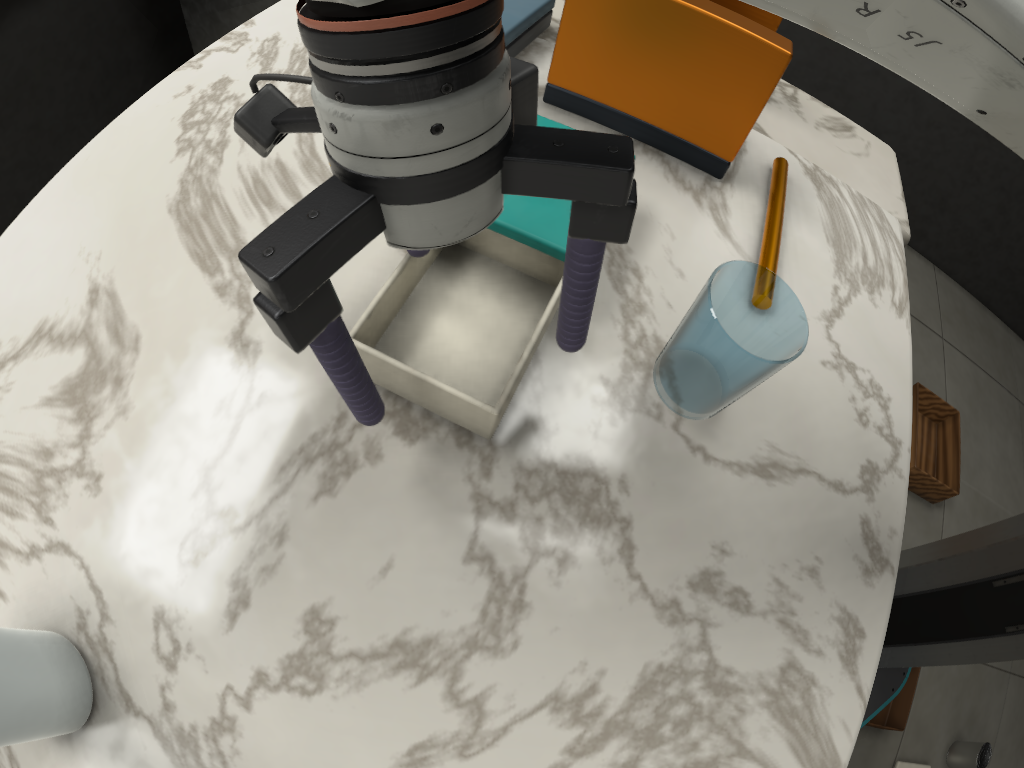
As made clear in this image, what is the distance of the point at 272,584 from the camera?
0.884ft

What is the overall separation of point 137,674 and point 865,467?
54.5cm

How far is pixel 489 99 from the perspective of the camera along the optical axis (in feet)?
0.472

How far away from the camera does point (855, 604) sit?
307mm

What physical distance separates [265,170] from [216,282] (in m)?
0.123

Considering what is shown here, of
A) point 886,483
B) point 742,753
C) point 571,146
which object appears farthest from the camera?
point 886,483

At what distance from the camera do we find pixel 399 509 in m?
0.300

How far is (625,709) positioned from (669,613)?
0.216 ft

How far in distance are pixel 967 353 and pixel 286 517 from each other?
8.689ft

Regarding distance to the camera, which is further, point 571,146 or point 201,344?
point 201,344

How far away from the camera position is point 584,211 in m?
0.191

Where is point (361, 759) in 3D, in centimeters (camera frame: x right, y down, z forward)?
(-8.5, 21.2, 23.4)

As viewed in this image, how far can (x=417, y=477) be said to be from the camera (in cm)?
31.0

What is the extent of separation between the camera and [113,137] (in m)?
0.404

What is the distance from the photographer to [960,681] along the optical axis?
44.25 inches

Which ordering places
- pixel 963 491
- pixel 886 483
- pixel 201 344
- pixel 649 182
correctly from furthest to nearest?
pixel 963 491, pixel 649 182, pixel 886 483, pixel 201 344

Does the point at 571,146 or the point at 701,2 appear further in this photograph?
the point at 701,2

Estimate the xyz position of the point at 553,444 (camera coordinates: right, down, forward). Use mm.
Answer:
(26, 38, 331)

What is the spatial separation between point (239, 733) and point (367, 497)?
16.9 cm

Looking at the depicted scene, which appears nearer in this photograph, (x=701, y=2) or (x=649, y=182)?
(x=701, y=2)

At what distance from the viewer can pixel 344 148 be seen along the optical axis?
14.9 centimetres

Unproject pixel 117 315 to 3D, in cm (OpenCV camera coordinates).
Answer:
(-30.6, -5.3, 32.4)

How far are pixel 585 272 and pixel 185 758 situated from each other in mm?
354
